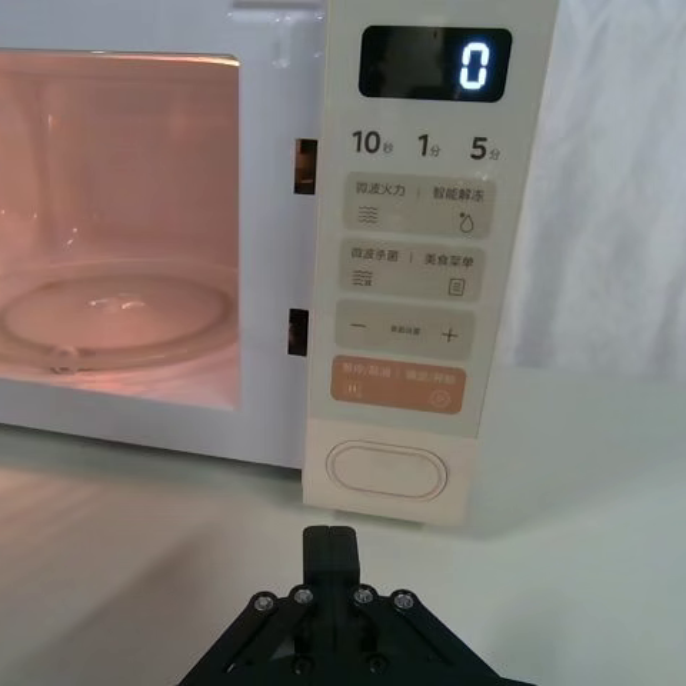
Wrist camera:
### Tell me which of the cream pill-shaped button and the panel display sits nearer to the lens.
The panel display, it seems.

### Calculate the distance from the panel display located at (433, 65) to the cream pill-shaped button located at (386, 469).
approx 6.8 inches

### What would a ruler say the cream pill-shaped button is, lengthwise?
About 2.3 inches, I think.

